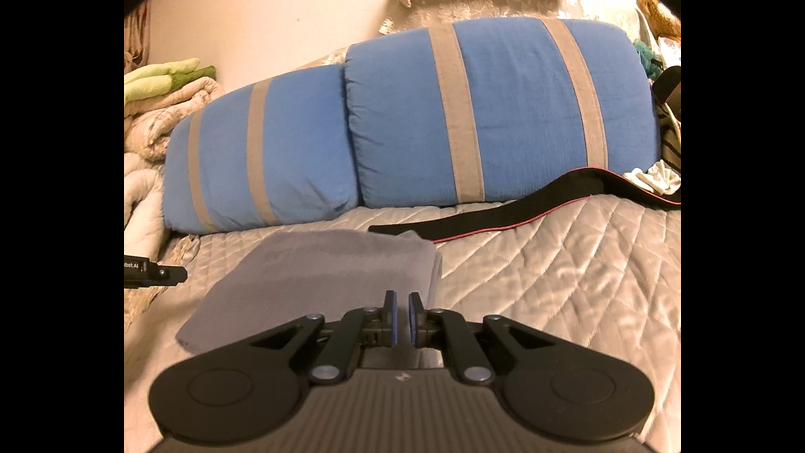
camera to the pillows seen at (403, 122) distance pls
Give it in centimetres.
37.9 centimeters.
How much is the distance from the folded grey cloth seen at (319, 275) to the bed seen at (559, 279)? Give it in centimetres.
24.7 centimeters.
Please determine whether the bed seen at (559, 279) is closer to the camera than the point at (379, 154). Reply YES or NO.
YES.
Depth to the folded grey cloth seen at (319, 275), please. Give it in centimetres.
25.0 centimeters.
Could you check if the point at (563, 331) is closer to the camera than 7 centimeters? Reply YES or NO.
NO.
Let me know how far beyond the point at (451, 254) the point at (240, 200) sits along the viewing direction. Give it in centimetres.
16.2 centimeters.
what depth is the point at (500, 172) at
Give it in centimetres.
36.0 centimeters.
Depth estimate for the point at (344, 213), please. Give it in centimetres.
46.0 centimeters.
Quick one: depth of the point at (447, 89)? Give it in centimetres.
34.7 centimeters.
